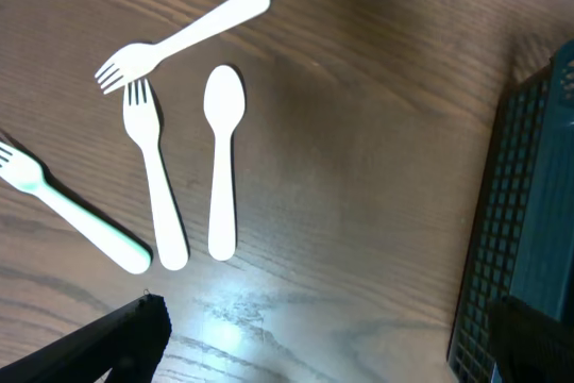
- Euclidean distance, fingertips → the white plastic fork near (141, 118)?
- 10.3 inches
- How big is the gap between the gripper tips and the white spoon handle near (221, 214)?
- 8.7 inches
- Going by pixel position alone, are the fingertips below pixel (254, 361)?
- no
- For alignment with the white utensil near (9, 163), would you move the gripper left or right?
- left
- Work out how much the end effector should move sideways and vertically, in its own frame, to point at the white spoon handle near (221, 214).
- 3.5 inches left, 3.0 inches down
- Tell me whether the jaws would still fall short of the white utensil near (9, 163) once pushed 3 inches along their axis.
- yes
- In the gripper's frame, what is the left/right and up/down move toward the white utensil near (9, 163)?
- 10.0 inches left, 1.1 inches down
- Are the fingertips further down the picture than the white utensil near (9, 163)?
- yes
